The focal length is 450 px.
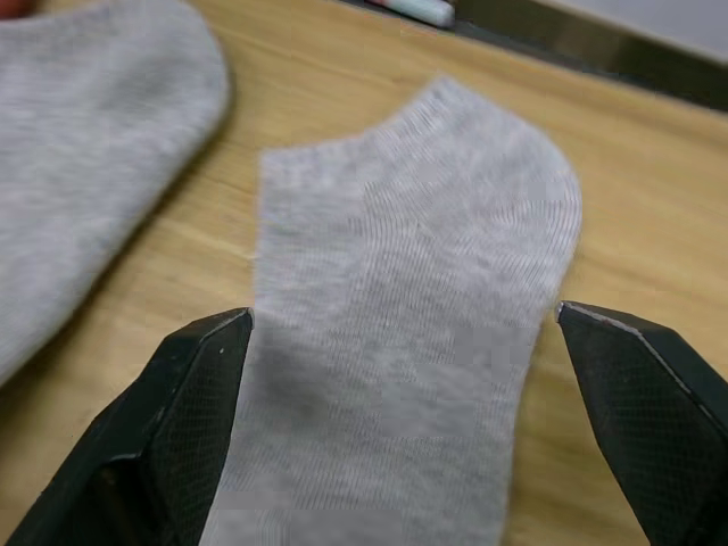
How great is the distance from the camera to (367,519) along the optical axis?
4.00 inches

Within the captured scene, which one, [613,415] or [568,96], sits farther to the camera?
[568,96]

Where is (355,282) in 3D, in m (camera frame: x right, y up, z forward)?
(-0.002, -0.003, 0.123)

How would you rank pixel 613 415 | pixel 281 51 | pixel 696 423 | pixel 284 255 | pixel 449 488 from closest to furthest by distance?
pixel 696 423 → pixel 613 415 → pixel 449 488 → pixel 284 255 → pixel 281 51

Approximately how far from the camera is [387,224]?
0.130m

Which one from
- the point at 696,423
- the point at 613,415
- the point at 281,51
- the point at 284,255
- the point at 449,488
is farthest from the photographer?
the point at 281,51

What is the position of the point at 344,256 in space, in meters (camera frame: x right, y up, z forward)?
(-0.005, 0.004, 0.127)

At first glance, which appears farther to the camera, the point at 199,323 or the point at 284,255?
the point at 284,255

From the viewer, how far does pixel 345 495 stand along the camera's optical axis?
10.3cm

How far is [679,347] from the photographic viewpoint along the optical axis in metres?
0.071

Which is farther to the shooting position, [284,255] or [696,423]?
[284,255]

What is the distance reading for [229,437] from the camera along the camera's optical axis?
0.089 metres

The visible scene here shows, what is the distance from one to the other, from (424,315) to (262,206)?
61mm

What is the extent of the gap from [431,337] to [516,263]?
3.3 cm

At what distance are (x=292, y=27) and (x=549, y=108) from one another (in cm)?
10.0

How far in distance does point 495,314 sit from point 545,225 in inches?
1.26

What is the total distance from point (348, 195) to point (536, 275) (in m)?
0.059

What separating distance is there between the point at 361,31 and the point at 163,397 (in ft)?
0.504

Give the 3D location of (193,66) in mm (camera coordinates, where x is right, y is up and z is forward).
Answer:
(-59, 71, 153)

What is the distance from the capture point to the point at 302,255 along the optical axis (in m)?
0.129

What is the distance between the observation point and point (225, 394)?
0.281 ft

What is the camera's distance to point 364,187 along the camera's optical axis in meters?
0.136

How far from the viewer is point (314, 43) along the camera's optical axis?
16.5cm
